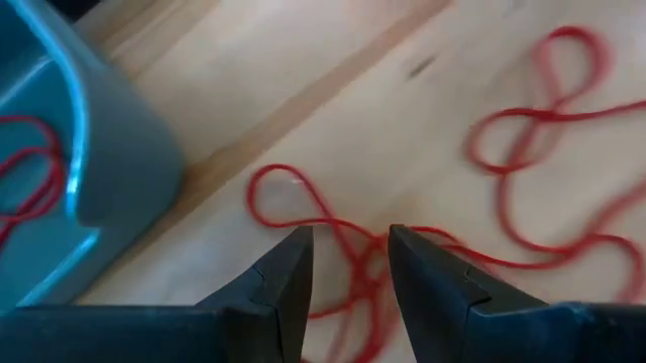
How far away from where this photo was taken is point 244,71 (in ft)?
0.42

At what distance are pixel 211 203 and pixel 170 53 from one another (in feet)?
0.21

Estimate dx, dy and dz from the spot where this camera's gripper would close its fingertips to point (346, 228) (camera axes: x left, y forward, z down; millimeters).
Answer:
(2, 10, -3)

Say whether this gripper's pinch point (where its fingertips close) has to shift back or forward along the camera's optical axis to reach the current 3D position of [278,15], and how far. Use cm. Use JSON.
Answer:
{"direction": "forward", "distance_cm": 1.8}

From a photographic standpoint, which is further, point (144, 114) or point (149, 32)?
point (149, 32)

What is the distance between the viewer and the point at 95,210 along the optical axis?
0.08 meters

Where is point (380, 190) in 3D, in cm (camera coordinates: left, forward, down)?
(-2.0, 11.9, 0.2)

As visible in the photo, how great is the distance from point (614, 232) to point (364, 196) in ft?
0.28

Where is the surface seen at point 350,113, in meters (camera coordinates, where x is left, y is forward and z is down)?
(-0.010, 0.122, -0.027)

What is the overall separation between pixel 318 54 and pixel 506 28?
0.07 m

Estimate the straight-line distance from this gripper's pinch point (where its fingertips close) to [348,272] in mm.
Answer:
16

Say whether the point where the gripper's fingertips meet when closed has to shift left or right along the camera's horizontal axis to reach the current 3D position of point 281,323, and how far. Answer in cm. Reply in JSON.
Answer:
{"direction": "left", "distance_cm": 1.8}

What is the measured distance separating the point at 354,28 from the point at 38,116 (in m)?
0.13

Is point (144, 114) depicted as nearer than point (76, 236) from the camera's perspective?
Yes

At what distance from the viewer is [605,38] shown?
116 mm

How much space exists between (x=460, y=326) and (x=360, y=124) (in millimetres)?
78

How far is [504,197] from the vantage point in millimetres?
115

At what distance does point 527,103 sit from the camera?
117 mm

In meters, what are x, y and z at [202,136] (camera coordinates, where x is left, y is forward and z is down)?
(0.048, 0.127, -0.019)

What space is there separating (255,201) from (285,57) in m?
0.06

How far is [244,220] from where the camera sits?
12.3 centimetres

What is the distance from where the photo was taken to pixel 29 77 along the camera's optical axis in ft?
0.42

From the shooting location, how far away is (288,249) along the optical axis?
8.4 centimetres

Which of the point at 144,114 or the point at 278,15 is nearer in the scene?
the point at 144,114

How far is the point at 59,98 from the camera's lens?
129 millimetres
